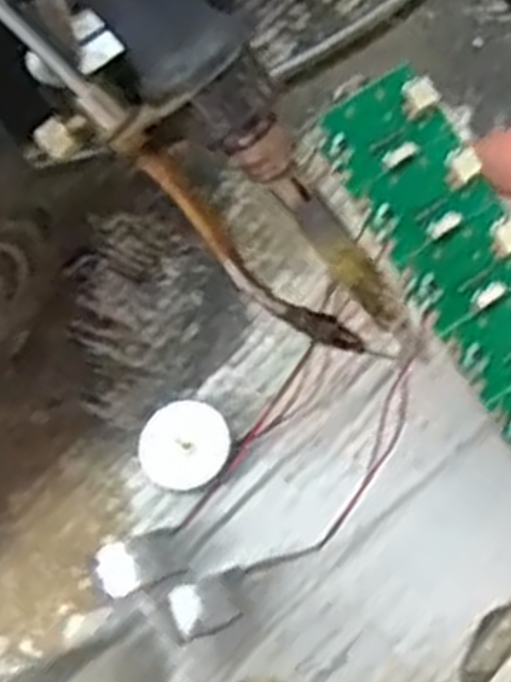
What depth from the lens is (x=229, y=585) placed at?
30.6 centimetres

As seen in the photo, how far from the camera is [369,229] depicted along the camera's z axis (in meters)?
0.271

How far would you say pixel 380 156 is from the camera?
271 mm

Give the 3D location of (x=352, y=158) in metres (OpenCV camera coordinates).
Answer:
(0.023, -0.044, 0.271)

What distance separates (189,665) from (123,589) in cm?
3.4

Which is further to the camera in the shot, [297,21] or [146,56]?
[297,21]

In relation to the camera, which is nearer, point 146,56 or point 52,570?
point 146,56

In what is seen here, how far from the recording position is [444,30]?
1.131ft

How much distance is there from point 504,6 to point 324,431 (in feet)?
0.467

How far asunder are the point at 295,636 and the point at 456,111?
158mm

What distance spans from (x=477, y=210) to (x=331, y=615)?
117 millimetres

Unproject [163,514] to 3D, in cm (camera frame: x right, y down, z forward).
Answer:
(-2.4, 4.6, 31.8)

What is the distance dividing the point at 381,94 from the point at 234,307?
8.5 cm

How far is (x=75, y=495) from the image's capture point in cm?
32.3

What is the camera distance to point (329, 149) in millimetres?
271

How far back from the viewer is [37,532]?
12.64 inches

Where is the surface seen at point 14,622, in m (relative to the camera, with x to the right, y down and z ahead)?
(-0.063, 0.074, 0.317)

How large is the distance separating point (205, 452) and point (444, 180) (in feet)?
0.322

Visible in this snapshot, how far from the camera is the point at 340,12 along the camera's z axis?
0.346 meters

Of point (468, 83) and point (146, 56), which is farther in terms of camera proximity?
point (468, 83)

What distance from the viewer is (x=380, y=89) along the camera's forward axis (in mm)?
270
